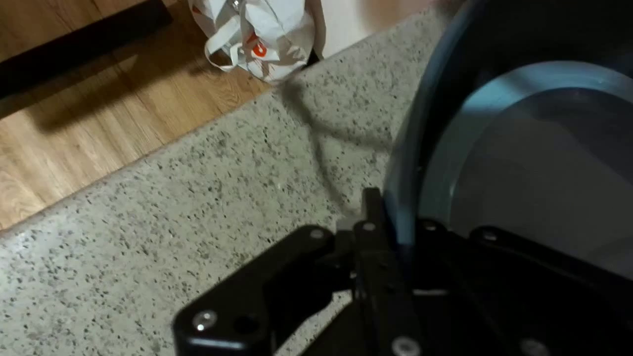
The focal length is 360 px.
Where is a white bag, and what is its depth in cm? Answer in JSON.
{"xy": [260, 30], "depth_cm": 79.6}
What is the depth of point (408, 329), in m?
0.07
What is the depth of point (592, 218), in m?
0.19
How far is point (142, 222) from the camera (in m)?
0.28
